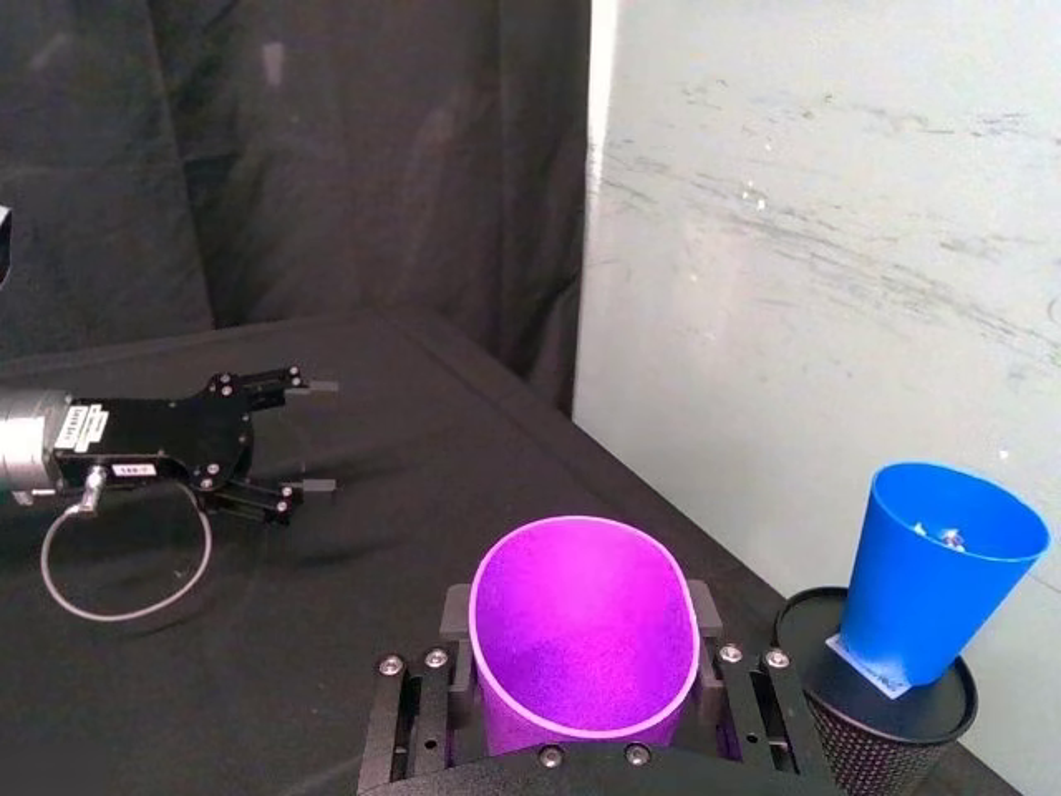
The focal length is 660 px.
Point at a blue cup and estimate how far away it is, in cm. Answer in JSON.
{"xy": [952, 571], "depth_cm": 24.2}
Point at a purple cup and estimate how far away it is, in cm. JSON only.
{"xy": [581, 612], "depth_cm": 16.9}
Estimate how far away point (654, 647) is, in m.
0.16
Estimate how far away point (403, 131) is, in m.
0.79
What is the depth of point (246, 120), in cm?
71.4
